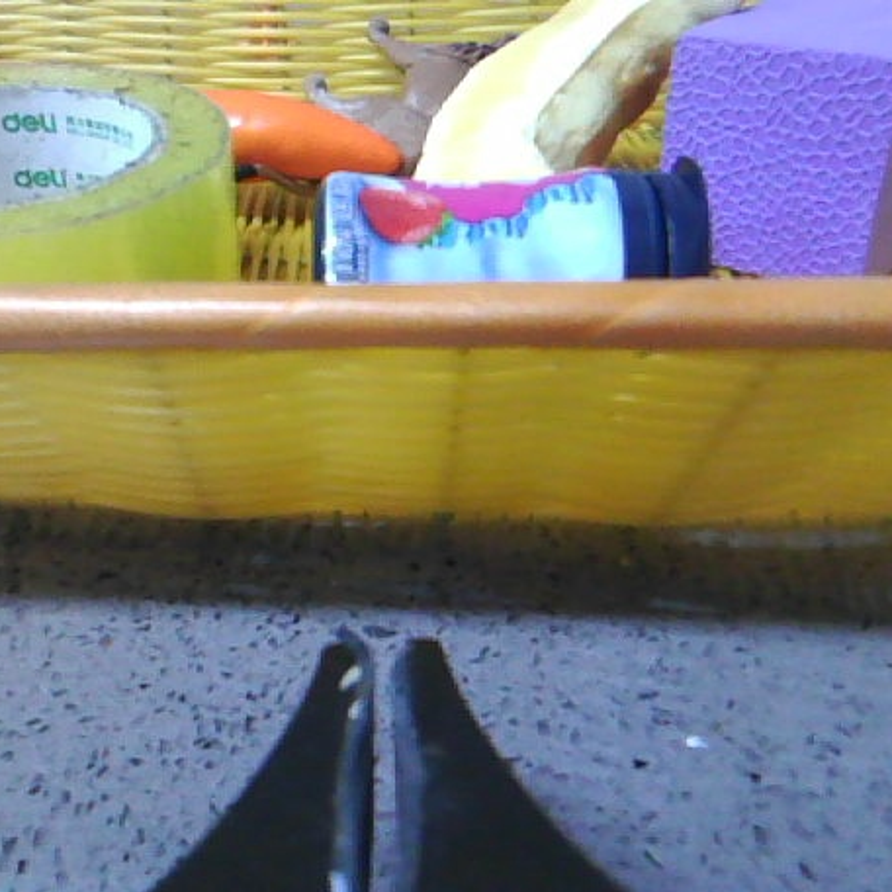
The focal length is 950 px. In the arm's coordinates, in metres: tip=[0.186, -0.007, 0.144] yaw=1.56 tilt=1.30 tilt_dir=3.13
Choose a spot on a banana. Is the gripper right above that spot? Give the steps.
Banana: at (560, 77)
Where the gripper would land: (384, 880)
Offset right in the image: about 0.060 m
Offset up in the image: about 0.206 m
Image right, in the arm's axes = (cos(yaw), sin(yaw)) = (cos(1.56), sin(1.56)) = (0.011, 1.000)
Image up, in the arm's axes = (-sin(yaw), cos(yaw)) = (-1.000, 0.011)
Move = offset right * image right + offset up * image up = 0.060 * (0.011, 1.000) + 0.206 * (-1.000, 0.011) = (-0.205, 0.062) m
Target = tip + move = (0.186, -0.007) + (-0.205, 0.062) = (-0.019, 0.055) m
Distance to move = sqrt((-0.205)^2 + 0.062^2) = 0.214 m
Lined up (within 0.02 m)? 0.214 >= 0.02, so no
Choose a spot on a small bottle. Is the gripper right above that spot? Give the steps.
Small bottle: at (511, 225)
Where the gripper would land: (384, 880)
Offset right in the image: about 0.032 m
Offset up in the image: about 0.109 m
Image right, in the arm's axes = (cos(yaw), sin(yaw)) = (cos(1.56), sin(1.56)) = (0.011, 1.000)
Image up, in the arm's axes = (-sin(yaw), cos(yaw)) = (-1.000, 0.011)
Move = offset right * image right + offset up * image up = 0.032 * (0.011, 1.000) + 0.109 * (-1.000, 0.011) = (-0.109, 0.033) m
Target = tip + move = (0.186, -0.007) + (-0.109, 0.033) = (0.077, 0.026) m
Distance to move = sqrt((-0.109)^2 + 0.033^2) = 0.114 m
Lined up (within 0.02 m)? 0.114 >= 0.02, so no
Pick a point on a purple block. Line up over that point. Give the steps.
Purple block: at (826, 128)
Where the gripper would land: (384, 880)
Offset right in the image: about 0.116 m
Offset up in the image: about 0.158 m
Image right, in the arm's axes = (cos(yaw), sin(yaw)) = (cos(1.56), sin(1.56)) = (0.011, 1.000)
Image up, in the arm's axes = (-sin(yaw), cos(yaw)) = (-1.000, 0.011)
Move = offset right * image right + offset up * image up = 0.116 * (0.011, 1.000) + 0.158 * (-1.000, 0.011) = (-0.157, 0.118) m
Target = tip + move = (0.186, -0.007) + (-0.157, 0.118) = (0.029, 0.111) m
Distance to move = sqrt((-0.157)^2 + 0.118^2) = 0.196 m
Lined up already (within 0.02 m)? 0.196 >= 0.02, so no
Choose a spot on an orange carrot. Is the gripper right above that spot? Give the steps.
Orange carrot: at (304, 133)
Where the gripper would land: (384, 880)
Offset right in the image: about -0.015 m
Offset up in the image: about 0.218 m
Image right, in the arm's axes = (cos(yaw), sin(yaw)) = (cos(1.56), sin(1.56)) = (0.011, 1.000)
Image up, in the arm's axes = (-sin(yaw), cos(yaw)) = (-1.000, 0.011)
Move = offset right * image right + offset up * image up = -0.015 * (0.011, 1.000) + 0.218 * (-1.000, 0.011) = (-0.218, -0.013) m
Target = tip + move = (0.186, -0.007) + (-0.218, -0.013) = (-0.032, -0.020) m
Distance to move = sqrt((-0.218)^2 + (-0.013)^2) = 0.218 m
Lined up (within 0.02 m)? 0.218 >= 0.02, so no
